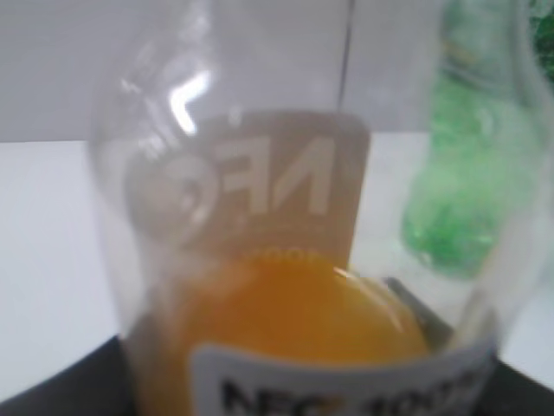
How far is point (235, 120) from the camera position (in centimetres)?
31.5

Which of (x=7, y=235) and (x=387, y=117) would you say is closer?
(x=7, y=235)

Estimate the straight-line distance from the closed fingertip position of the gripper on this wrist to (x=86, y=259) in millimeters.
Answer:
129

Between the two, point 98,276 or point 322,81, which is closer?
point 98,276

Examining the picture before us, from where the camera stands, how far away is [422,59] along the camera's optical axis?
12.29 inches

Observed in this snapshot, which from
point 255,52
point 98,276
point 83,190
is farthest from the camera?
point 255,52

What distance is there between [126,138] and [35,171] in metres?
0.06

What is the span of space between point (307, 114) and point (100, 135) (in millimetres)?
152

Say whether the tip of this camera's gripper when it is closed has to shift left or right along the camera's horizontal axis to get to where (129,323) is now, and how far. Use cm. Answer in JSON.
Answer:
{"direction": "left", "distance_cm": 6.7}

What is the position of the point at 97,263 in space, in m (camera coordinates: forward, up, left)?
(0.206, -0.032, 0.088)

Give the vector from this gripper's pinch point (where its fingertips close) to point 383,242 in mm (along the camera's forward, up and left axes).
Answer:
(120, 6, -56)

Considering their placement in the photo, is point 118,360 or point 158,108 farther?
point 158,108

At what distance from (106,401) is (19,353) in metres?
0.13

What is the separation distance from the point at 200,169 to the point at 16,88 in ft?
0.47

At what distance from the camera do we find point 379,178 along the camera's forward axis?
287 mm

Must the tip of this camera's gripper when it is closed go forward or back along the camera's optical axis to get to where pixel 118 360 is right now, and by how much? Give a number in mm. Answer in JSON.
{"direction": "back", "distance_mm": 42}

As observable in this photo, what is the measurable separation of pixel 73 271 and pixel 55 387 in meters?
0.14

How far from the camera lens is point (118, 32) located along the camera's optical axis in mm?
287

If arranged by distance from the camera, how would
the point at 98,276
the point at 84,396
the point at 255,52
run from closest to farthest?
the point at 84,396 → the point at 98,276 → the point at 255,52

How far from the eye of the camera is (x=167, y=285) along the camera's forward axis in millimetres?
197

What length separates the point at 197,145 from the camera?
0.30m

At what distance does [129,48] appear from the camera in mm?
294

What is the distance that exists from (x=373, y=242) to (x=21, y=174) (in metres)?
0.22

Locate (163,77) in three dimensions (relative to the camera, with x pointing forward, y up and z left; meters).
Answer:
(0.308, 0.085, 0.084)

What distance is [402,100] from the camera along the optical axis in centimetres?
32.8

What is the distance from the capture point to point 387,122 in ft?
1.10

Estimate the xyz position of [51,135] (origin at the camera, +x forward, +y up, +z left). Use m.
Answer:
(0.319, 0.045, 0.170)
